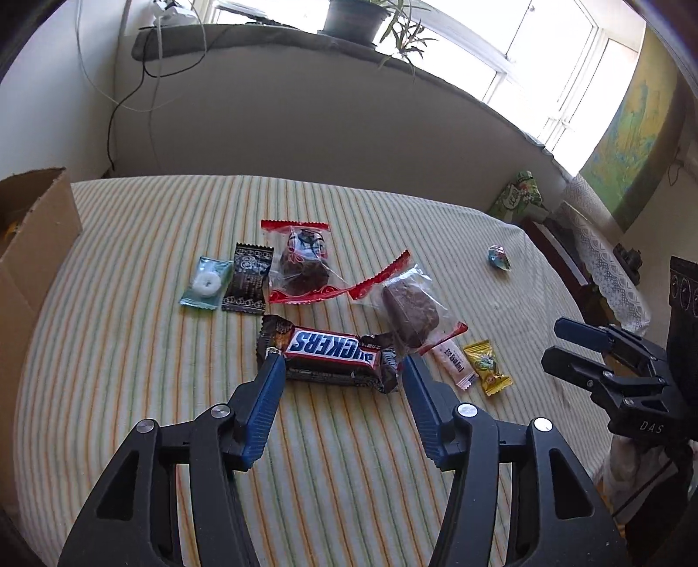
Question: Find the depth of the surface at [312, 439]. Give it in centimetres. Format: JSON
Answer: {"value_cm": 12.6}

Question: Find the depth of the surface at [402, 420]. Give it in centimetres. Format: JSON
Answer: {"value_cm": 14.8}

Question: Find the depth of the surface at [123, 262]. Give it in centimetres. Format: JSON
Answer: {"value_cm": 14.9}

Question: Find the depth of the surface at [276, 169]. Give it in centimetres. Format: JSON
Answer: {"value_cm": 56.5}

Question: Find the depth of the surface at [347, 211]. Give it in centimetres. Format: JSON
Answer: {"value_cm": 26.7}

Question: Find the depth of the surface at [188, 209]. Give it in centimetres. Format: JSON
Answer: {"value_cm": 20.2}

